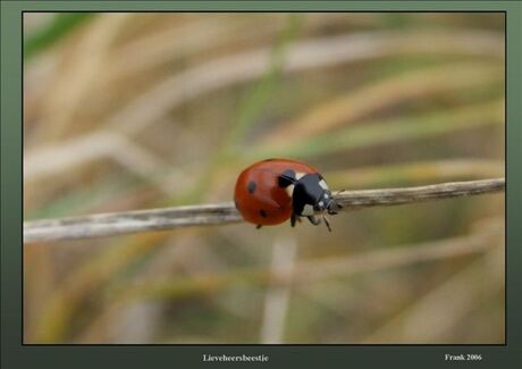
> Compute the norm of the vector from the insect at (283, 193) to the twig at (232, 212). [millimetres]
Best guess: 6 mm.
> Tell me the distance from the viewpoint to the spot at (52, 195). [millimetres]
Roughly 108 mm.
> Find the distance between the spot at (264, 186) and the spot at (52, 195). [millimetres]
Around 21 mm.
